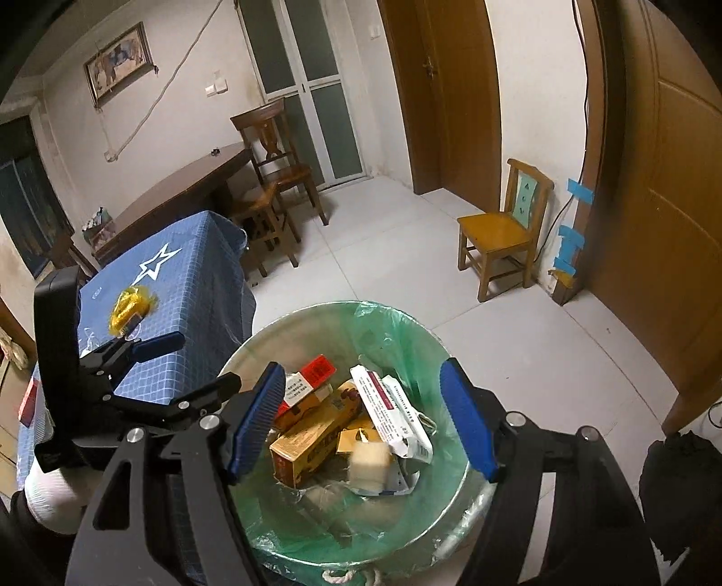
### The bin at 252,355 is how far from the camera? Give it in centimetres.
26.5 centimetres

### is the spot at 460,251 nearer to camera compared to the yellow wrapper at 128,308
Nope

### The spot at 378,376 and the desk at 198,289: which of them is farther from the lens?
The desk at 198,289

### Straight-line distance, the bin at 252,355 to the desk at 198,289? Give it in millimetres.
205 millimetres

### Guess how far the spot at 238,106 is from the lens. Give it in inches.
60.7 inches

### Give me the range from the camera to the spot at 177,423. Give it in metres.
0.113 metres

